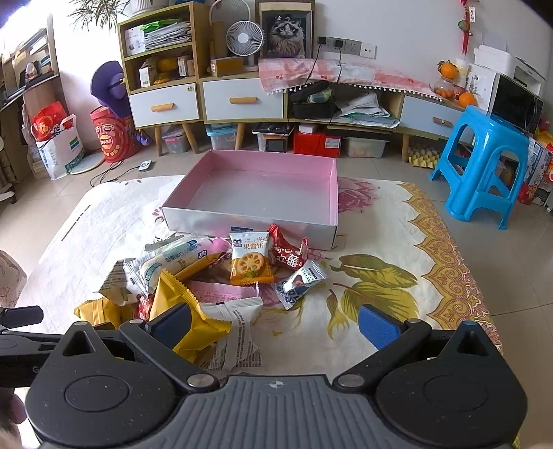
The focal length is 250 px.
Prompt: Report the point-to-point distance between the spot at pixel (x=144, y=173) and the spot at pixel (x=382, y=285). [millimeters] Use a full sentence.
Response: The distance separating the spot at pixel (x=144, y=173) and the spot at pixel (x=382, y=285) is roughly 1219 mm.

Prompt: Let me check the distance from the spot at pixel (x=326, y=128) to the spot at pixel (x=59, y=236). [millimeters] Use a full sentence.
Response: The 3D distance between the spot at pixel (x=326, y=128) and the spot at pixel (x=59, y=236) comes to 1107 mm.

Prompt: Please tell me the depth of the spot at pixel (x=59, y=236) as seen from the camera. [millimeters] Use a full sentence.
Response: The range from the camera to the spot at pixel (x=59, y=236) is 380 mm.

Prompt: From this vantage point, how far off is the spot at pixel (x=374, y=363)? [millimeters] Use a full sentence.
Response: The estimated depth of the spot at pixel (x=374, y=363) from the camera is 63 mm.

